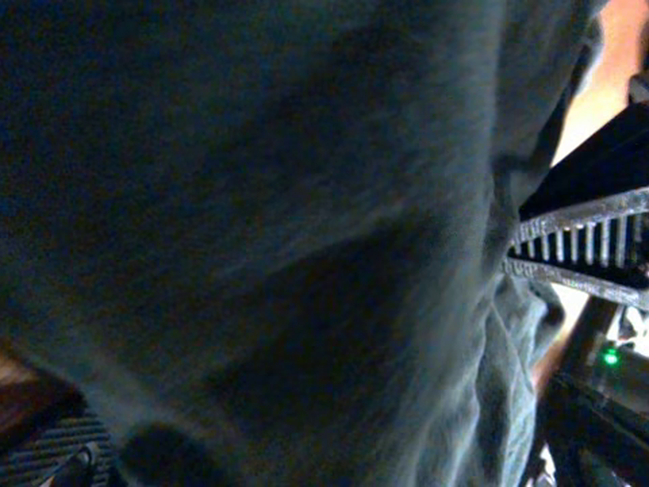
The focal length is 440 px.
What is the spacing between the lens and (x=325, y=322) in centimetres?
10.6

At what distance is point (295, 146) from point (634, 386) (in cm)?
45.9

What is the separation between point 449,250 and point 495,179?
0.126 feet

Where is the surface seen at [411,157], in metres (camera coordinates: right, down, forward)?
(0.023, -0.022, 0.113)

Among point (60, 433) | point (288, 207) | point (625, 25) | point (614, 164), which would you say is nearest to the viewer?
point (60, 433)

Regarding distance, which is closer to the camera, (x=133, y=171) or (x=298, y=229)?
(x=133, y=171)

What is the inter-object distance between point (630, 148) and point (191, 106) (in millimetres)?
138

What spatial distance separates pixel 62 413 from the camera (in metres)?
0.08

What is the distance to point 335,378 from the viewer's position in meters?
0.11

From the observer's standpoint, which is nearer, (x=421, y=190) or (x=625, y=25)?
(x=421, y=190)

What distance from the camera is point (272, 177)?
95 mm

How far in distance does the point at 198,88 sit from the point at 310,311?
0.177ft

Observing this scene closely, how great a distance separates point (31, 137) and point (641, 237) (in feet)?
0.57

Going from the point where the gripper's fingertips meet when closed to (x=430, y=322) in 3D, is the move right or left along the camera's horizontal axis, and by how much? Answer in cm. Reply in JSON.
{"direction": "right", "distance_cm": 2.9}

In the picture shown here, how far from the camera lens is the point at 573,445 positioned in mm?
82

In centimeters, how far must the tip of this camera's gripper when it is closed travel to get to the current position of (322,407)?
1.4

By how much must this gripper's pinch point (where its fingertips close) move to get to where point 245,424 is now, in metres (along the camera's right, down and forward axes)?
(-0.019, 0.007, 0.004)

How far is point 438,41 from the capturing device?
11.1cm

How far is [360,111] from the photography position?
103 millimetres

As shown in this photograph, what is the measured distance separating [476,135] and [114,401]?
113mm

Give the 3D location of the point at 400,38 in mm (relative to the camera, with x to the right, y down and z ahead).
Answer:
(19, -50, 105)

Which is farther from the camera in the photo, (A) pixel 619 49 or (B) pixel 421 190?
(A) pixel 619 49

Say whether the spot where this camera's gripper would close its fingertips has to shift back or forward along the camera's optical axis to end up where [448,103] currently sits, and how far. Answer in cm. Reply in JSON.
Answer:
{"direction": "forward", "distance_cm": 2.1}

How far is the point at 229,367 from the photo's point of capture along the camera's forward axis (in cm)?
9.6

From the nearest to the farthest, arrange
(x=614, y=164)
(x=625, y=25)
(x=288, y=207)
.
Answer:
1. (x=288, y=207)
2. (x=614, y=164)
3. (x=625, y=25)

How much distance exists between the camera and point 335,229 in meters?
0.11

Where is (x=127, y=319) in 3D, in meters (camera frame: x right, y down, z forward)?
(-0.038, 0.015, 0.085)
